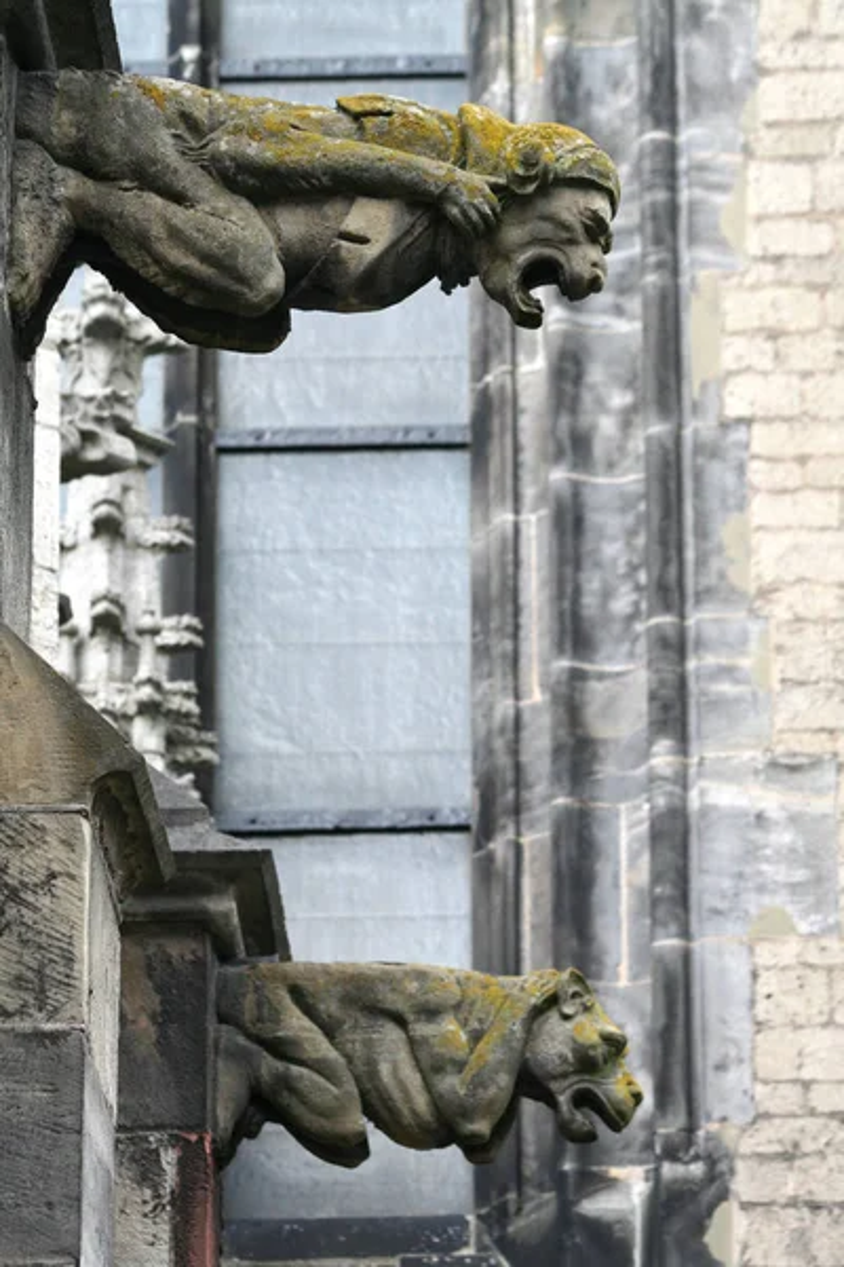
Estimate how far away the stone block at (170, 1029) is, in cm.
951.4
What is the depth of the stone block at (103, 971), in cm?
761.8
